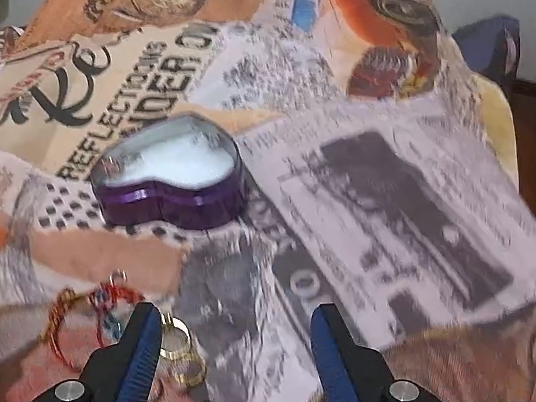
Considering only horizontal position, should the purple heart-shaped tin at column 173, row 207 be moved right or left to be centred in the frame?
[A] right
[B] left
A

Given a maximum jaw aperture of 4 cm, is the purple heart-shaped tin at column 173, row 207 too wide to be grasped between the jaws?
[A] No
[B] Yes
B

